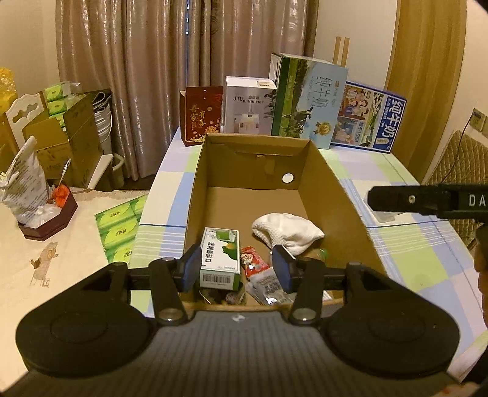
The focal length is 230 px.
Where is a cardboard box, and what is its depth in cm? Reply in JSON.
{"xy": [249, 97], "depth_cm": 56.8}
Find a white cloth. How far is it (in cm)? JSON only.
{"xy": [293, 232], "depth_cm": 34.8}
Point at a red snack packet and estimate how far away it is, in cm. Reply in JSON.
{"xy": [253, 264], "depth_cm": 33.6}
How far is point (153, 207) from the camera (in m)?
0.443
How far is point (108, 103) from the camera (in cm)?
121.5
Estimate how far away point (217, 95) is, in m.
0.573
